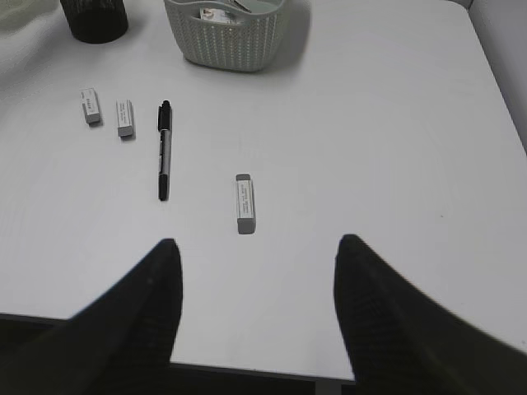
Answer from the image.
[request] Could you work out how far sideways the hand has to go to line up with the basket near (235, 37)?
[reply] Left 2.3 centimeters.
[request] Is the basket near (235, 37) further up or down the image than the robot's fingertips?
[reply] Up.
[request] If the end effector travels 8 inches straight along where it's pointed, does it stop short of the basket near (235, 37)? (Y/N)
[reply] Y.
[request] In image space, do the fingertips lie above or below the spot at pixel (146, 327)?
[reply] Above.
